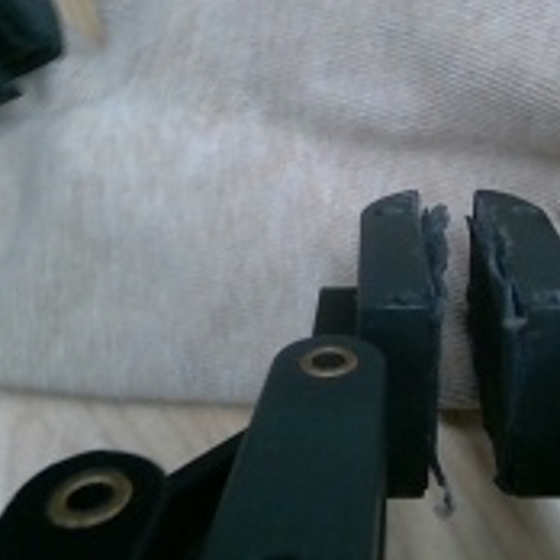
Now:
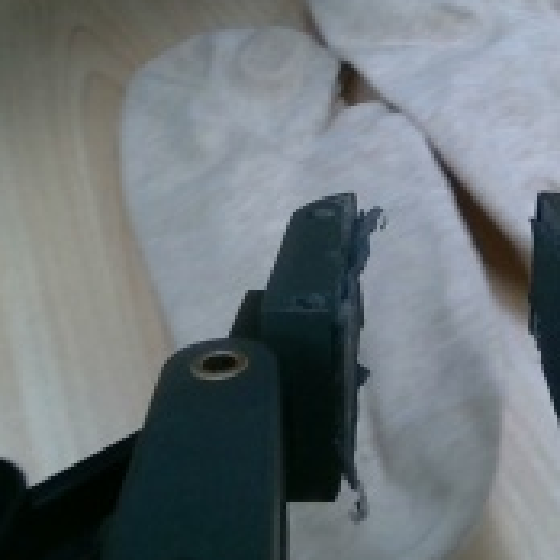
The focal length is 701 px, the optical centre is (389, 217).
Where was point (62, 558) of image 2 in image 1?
on the gripper
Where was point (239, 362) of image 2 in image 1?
on the gripper
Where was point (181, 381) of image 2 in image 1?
on the gripper
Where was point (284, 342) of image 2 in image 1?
on the gripper
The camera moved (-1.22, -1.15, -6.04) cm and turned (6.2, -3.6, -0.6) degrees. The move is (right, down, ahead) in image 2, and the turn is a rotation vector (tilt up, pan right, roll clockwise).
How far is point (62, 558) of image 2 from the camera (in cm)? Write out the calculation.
Same point in image 1: it moves with the camera, so can't triangulate
Depth ≈ 6.1 cm
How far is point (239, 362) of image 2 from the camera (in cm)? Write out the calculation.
Same point in image 1: it moves with the camera, so can't triangulate
Depth ≈ 7.2 cm
